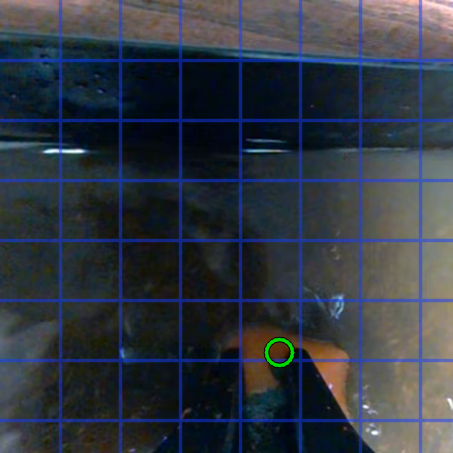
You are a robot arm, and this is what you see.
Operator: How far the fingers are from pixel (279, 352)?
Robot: 0.007 m
